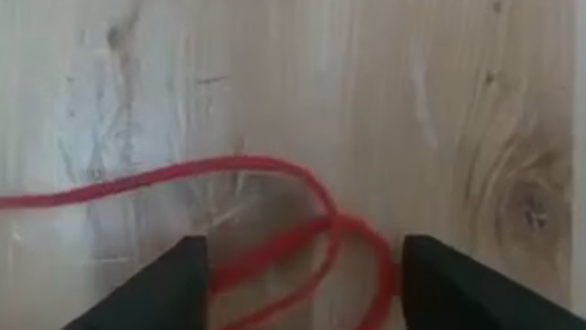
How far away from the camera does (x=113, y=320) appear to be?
7.3 cm

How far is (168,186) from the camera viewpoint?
10.6cm

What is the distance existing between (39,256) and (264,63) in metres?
0.05

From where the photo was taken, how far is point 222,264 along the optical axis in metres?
0.11

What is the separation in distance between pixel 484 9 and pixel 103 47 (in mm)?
62

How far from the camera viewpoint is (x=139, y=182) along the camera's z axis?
105 mm

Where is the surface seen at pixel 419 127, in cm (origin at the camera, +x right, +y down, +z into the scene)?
(2.0, -0.6, 10.7)

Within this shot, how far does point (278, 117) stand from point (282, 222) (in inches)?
0.67

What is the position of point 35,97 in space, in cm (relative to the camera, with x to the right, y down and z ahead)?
(-4.2, -1.1, 10.4)

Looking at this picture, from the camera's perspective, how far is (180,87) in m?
0.10

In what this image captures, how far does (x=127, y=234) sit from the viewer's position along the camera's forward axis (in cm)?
10.5

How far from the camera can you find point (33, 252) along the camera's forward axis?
0.10m

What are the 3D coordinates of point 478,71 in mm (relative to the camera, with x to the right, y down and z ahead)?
(30, -15, 107)

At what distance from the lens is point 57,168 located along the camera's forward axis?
105 mm

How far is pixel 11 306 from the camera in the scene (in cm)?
10.5

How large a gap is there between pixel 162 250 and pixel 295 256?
2.2 cm

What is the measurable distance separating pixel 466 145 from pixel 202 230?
0.147ft
